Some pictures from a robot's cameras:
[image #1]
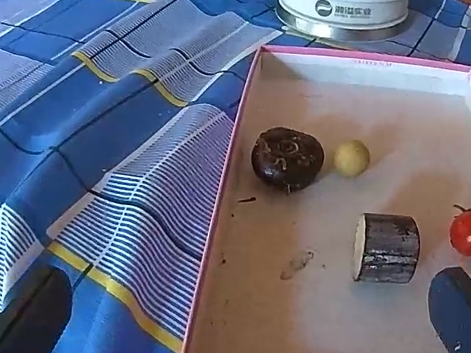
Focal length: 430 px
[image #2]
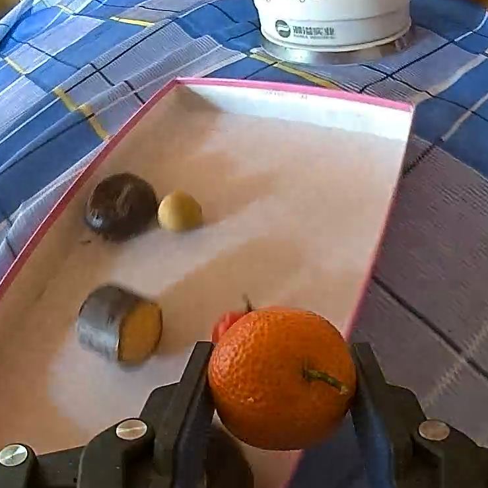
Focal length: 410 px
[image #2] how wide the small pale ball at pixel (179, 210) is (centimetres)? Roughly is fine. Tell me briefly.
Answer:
Maybe 3 cm.
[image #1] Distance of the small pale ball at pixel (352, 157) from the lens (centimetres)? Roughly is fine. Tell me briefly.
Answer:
Somewhere near 26 cm.
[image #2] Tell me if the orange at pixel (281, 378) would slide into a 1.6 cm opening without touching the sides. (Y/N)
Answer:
N
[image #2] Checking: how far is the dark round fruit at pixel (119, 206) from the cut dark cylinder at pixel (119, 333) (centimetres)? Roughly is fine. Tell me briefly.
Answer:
It's about 9 cm.
